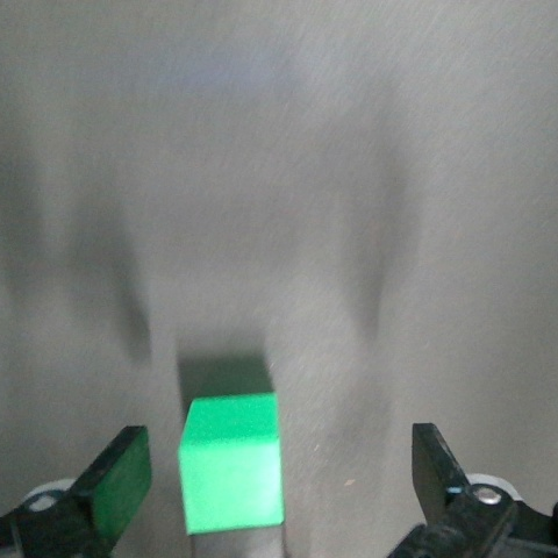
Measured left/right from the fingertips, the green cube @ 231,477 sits 2 centimetres to the left.
